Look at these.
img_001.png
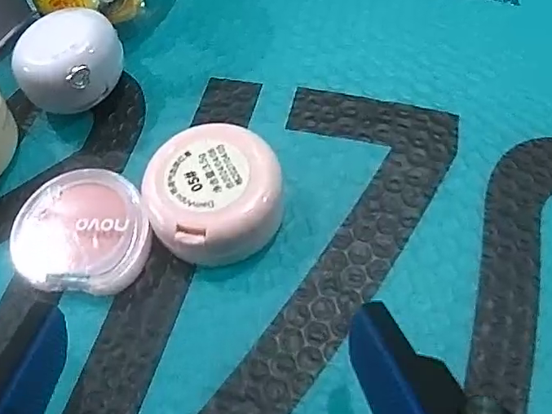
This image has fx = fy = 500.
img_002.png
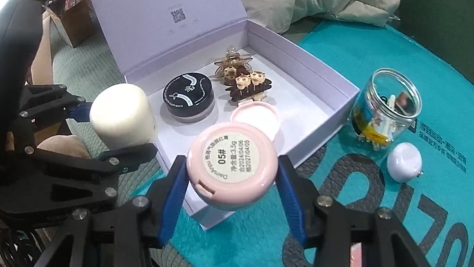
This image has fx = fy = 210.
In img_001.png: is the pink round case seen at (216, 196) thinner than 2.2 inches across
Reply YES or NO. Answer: YES
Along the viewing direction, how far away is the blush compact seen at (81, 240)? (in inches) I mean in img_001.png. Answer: About 6.9 inches.
